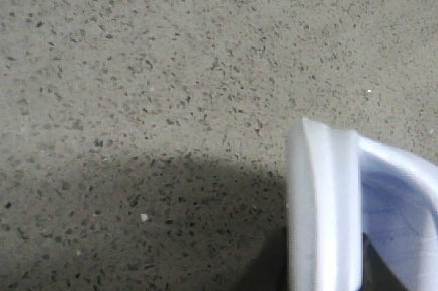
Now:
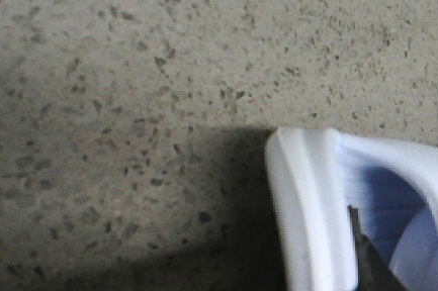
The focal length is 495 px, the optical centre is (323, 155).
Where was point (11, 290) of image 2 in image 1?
[222, 239]
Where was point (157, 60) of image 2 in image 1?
[256, 130]
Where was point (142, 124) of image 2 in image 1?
[255, 162]
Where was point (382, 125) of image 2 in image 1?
hidden
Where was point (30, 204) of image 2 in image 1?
[221, 203]
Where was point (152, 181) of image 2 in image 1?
[264, 189]
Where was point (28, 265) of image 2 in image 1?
[226, 228]
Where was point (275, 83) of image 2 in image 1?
hidden
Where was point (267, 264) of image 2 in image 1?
on the gripper
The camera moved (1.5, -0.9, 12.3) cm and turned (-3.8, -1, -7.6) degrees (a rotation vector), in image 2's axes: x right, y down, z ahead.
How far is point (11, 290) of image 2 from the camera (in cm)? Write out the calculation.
Match in image 1: (222, 239)
Lens distortion: small
Corrected for the turn = (222, 239) rotated by (3.8, 1, 7.6) degrees = (224, 192)
Disparity in x = 224 - 11 = 213 px
Pixels from centre = 224 - 323 = -99 px
Depth = (focal length * move right - pixels from centre * move ahead) / disparity = (495 * 1.5 - (-99) * 12.3) / 213 = (742.5 - (-1217.7)) / 213 = 1960.2 / 213 = 9.2 cm
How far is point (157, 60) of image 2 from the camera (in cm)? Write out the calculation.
Match in image 1: (256, 130)
Lens distortion: small
Corrected for the turn = (256, 130) rotated by (3.8, 1, 7.6) degrees = (270, 89)
Disparity in x = 270 - 157 = 113 px
Pixels from centre = 270 - 323 = -53 px
Depth = (focal length * move right - pixels from centre * move ahead) / disparity = (495 * 1.5 - (-53) * 12.3) / 113 = (742.5 - (-651.9)) / 113 = 1394.4 / 113 = 12.3 cm
